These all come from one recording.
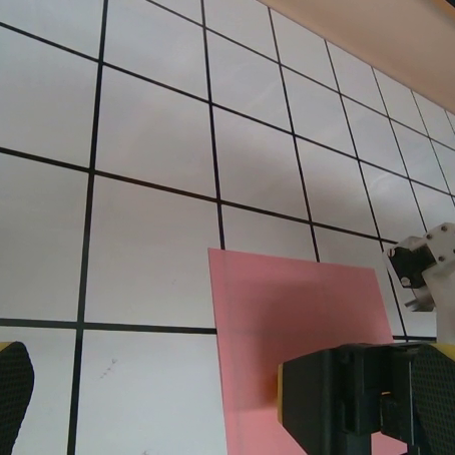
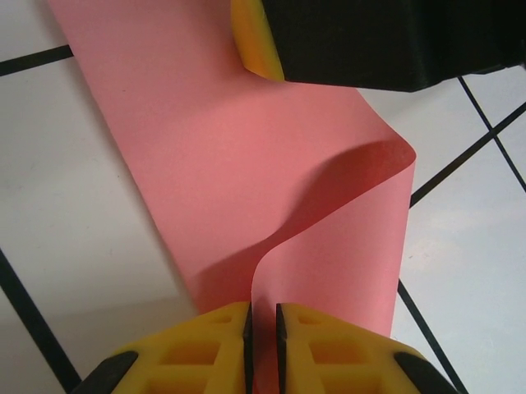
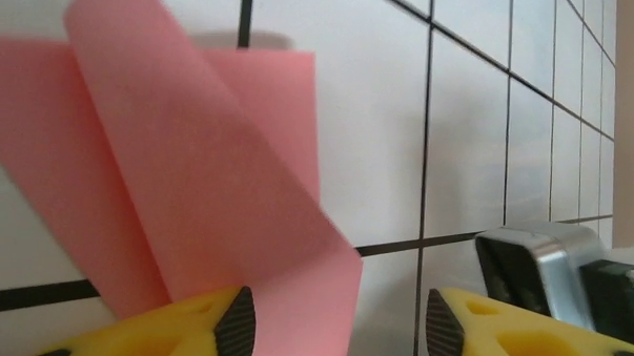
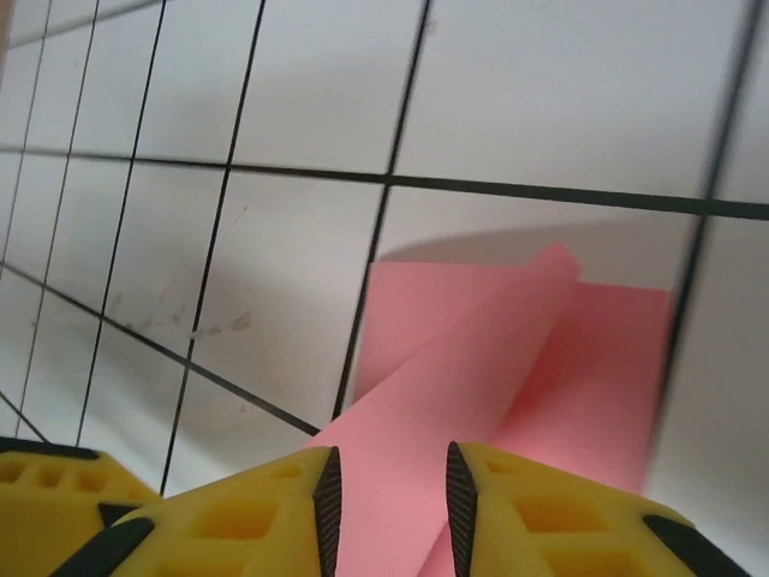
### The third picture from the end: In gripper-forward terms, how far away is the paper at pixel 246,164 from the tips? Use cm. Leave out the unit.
3.1

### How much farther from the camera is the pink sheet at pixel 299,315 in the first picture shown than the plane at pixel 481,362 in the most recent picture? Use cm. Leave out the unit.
16.2

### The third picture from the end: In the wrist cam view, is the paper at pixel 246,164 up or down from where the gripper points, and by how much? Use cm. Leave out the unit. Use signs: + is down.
-3.5

